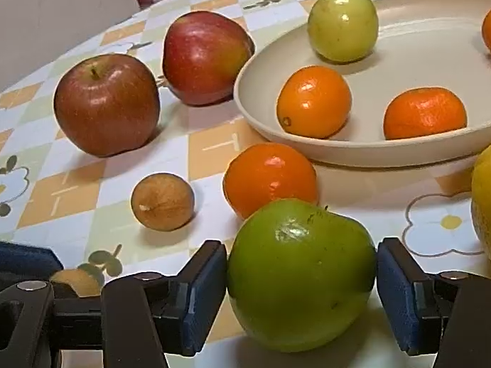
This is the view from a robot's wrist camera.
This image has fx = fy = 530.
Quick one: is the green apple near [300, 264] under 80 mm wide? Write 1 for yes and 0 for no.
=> 1
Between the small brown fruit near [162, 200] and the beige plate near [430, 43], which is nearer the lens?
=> small brown fruit
